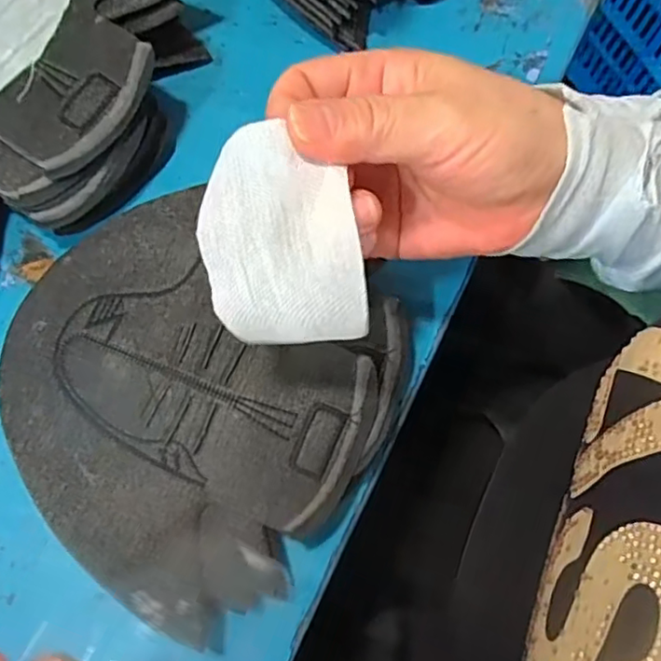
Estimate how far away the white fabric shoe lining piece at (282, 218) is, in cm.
21.2
